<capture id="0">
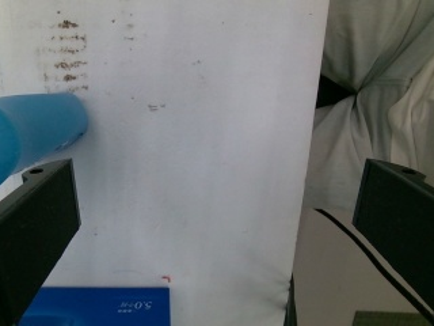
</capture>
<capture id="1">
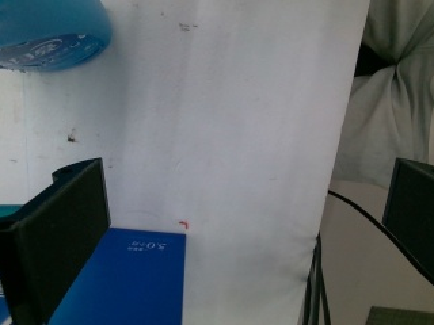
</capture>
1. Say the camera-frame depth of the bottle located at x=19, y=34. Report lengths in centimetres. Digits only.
14.5
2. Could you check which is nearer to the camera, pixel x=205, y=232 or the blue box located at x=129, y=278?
blue box located at x=129, y=278
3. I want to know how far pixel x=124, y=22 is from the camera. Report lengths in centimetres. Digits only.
25.1
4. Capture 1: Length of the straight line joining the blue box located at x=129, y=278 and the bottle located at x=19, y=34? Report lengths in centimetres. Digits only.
17.8
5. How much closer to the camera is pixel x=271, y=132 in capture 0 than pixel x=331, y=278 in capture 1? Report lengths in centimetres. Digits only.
77.5
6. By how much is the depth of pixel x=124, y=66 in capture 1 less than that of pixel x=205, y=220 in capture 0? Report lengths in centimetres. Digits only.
5.6
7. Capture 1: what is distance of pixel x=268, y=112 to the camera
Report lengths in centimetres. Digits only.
28.0
